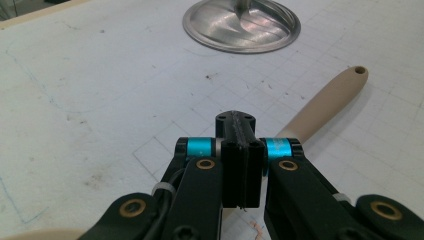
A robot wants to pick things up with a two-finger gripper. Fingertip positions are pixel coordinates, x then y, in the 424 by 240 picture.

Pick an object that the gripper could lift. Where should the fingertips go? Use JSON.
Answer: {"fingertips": [[308, 87], [358, 116]]}

